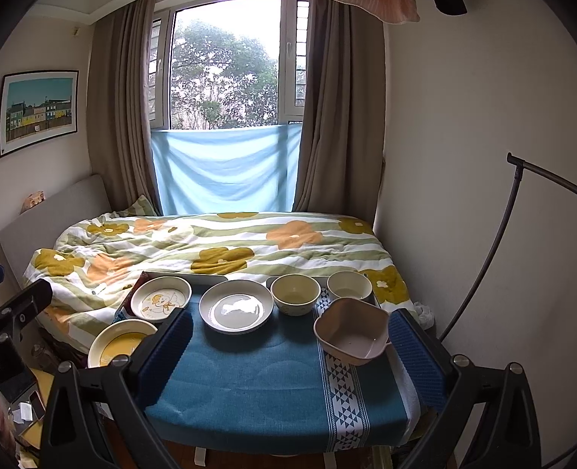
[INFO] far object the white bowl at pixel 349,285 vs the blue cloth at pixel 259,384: white bowl
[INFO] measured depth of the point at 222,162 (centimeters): 161.0
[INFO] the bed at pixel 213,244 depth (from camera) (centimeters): 116.1
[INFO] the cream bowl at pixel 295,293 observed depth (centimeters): 56.4
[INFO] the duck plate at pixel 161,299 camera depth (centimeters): 53.5
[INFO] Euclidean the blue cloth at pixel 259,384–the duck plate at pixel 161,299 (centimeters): 35.1
